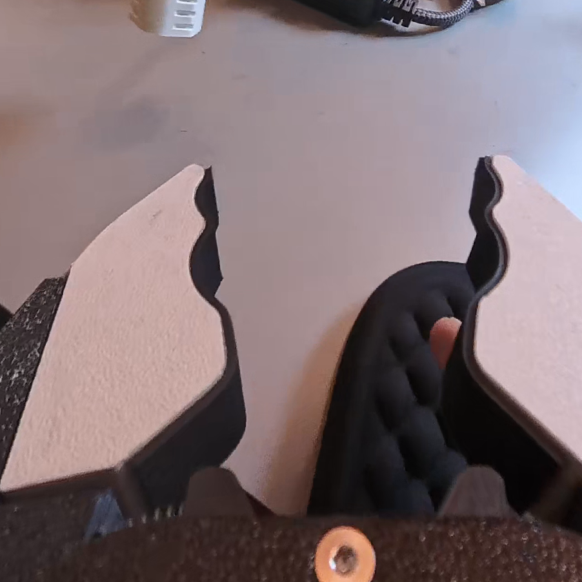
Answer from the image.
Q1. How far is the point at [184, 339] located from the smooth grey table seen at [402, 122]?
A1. Approximately 8.8 in.

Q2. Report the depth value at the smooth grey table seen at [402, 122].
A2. Approximately 10.5 in.

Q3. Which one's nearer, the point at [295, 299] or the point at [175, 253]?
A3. The point at [175, 253].

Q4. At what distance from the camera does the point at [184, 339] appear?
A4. Approximately 3.2 in.

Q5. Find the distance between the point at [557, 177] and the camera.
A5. Approximately 10.0 in.

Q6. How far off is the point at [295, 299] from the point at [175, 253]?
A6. Approximately 4.9 in.

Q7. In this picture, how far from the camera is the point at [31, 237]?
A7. Approximately 8.9 in.

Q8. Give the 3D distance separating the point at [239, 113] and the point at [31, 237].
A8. Approximately 4.3 in.

